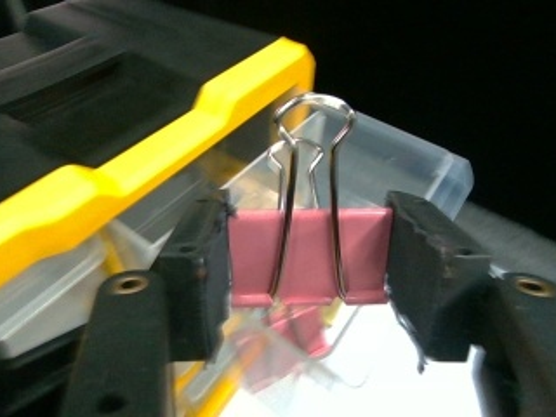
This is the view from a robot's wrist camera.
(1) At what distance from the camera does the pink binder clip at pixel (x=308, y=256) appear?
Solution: around 4.1 inches
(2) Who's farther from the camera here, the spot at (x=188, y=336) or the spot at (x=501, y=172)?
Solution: the spot at (x=501, y=172)
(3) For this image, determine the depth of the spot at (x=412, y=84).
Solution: around 43.6 inches
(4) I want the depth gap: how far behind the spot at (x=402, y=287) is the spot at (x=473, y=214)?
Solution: around 47.5 inches
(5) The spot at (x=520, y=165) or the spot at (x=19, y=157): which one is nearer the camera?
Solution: the spot at (x=19, y=157)
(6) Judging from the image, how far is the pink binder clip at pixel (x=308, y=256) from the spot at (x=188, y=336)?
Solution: around 1.5 inches
